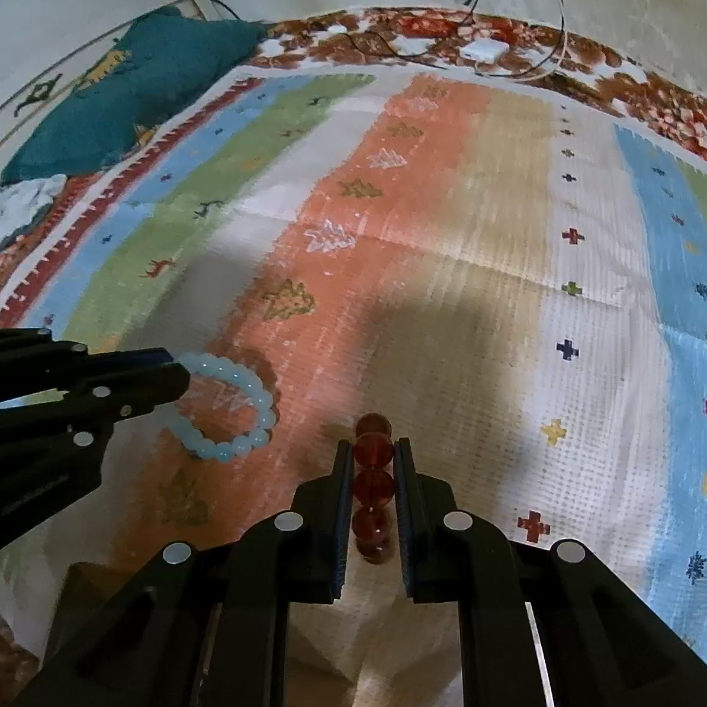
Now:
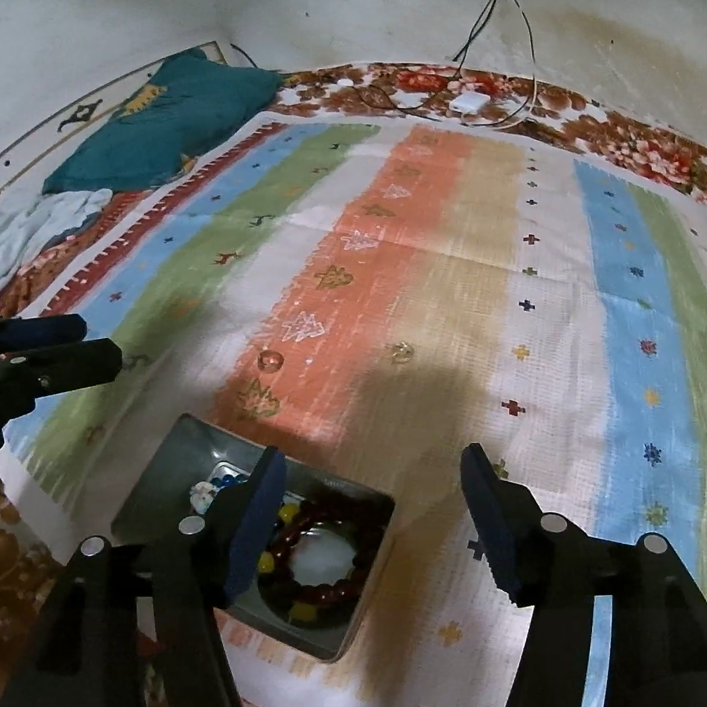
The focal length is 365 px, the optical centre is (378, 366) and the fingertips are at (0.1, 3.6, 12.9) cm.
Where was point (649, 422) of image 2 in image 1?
[700, 522]
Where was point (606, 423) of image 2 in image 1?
[652, 543]
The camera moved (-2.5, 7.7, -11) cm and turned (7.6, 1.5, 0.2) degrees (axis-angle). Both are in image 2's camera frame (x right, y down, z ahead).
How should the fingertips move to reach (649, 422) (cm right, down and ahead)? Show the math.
Same point in image 1: (700, 522)
Lens distortion: too large to triangulate
Estimated depth: about 25.3 cm
Right of the camera: about 23.8 cm
Down from the camera: about 4.9 cm
From the fingertips = (right, down, depth) - fingertips = (23.8, 4.9, 25.3) - (0.1, 3.6, 12.9) = (23.7, 1.3, 12.4) cm
Would closing now pinch that exact spot? no
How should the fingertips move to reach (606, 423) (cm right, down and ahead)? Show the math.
Same point in image 1: (652, 543)
Lens distortion: too large to triangulate
Estimated depth: about 25.4 cm
Right of the camera: about 18.7 cm
Down from the camera: about 4.6 cm
From the fingertips = (right, down, depth) - fingertips = (18.7, 4.6, 25.4) - (0.1, 3.6, 12.9) = (18.6, 1.0, 12.5) cm
Would closing now pinch that exact spot? no
